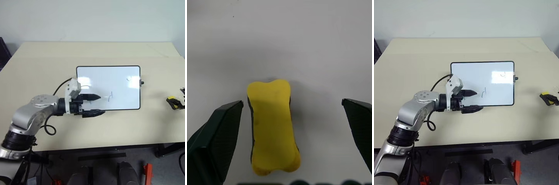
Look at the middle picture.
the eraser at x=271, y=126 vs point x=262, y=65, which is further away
point x=262, y=65
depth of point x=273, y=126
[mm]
roughly 115 millimeters
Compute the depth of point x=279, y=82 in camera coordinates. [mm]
roughly 131 millimeters
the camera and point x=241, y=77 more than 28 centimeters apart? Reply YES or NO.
NO
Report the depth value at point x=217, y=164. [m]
roughly 0.065 meters
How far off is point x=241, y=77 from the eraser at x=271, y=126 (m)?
roughly 0.063 meters
